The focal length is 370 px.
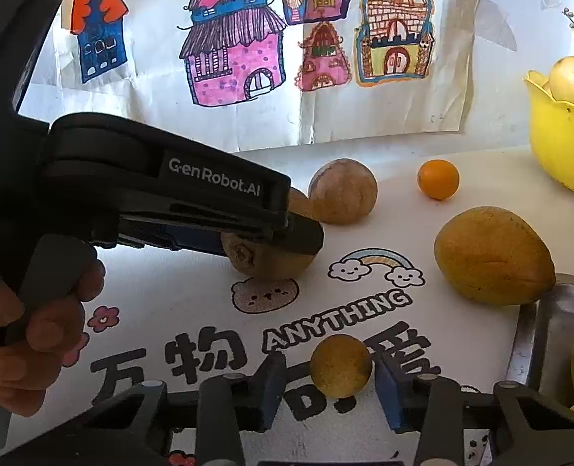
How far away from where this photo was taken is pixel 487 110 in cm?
36.1

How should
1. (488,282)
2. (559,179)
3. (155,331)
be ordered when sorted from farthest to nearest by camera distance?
(559,179), (155,331), (488,282)

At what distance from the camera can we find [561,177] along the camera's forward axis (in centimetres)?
29.4

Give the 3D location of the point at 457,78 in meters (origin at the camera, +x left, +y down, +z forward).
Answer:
(-0.165, -0.161, 0.324)

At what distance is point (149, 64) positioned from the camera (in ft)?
0.788

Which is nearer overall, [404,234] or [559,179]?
[404,234]

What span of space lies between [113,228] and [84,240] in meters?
0.011

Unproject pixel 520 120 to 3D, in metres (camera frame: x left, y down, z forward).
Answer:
(-0.280, -0.147, 0.378)

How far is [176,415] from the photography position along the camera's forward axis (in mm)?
84

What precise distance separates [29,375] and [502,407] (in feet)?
0.459

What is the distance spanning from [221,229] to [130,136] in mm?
49

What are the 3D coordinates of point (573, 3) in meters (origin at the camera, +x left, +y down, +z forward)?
(-0.334, -0.301, 0.288)

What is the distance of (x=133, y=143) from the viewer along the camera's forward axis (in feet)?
0.301

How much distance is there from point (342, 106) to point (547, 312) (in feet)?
0.735

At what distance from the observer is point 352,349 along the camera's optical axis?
0.477ft

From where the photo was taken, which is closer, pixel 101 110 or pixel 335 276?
pixel 335 276

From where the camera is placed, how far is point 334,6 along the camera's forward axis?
0.255 meters

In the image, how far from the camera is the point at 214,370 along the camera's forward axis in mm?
168

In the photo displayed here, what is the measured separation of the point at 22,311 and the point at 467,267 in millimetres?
193

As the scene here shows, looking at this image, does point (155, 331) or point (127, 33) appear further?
point (127, 33)

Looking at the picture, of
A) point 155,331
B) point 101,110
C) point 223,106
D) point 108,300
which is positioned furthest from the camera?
point 223,106

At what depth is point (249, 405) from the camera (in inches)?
3.60

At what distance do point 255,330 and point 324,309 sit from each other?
0.040 m
